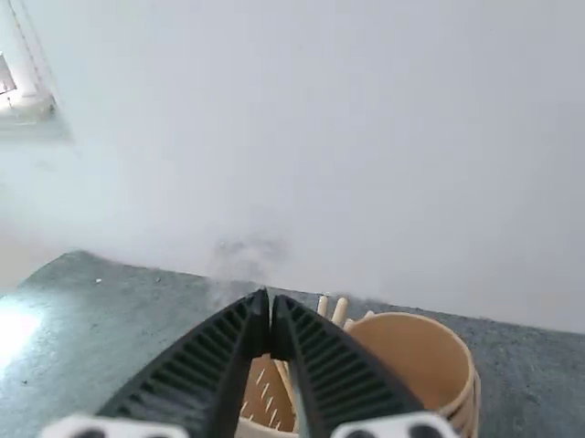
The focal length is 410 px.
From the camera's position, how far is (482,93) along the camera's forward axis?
0.387 m

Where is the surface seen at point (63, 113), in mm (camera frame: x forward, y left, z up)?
(589, 316, 143)

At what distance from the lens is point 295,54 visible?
0.431 meters

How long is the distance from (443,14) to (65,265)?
0.698 m

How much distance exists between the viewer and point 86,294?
0.654 metres

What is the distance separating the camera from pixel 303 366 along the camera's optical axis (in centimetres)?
9.4

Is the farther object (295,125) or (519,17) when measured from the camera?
(295,125)

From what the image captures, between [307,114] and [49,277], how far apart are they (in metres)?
0.542

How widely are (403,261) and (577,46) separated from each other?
28.7cm

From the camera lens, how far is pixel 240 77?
0.465m

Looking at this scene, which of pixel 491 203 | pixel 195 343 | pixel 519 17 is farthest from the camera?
pixel 491 203

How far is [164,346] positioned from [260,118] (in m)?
0.312

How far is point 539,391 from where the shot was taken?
39.3cm

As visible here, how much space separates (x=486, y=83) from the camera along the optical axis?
1.249 feet

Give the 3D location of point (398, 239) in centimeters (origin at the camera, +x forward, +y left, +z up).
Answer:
(51.1, -13.6, -3.1)

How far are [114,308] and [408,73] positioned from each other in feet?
1.671

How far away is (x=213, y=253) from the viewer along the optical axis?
2.106ft

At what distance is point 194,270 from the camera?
67.7 cm

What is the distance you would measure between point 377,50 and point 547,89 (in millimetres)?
153

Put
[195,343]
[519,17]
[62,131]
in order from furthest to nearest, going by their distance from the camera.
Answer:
[62,131], [519,17], [195,343]

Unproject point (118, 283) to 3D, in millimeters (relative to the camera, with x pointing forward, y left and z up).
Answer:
(667, 271, -110)

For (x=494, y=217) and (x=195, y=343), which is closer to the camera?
(x=195, y=343)
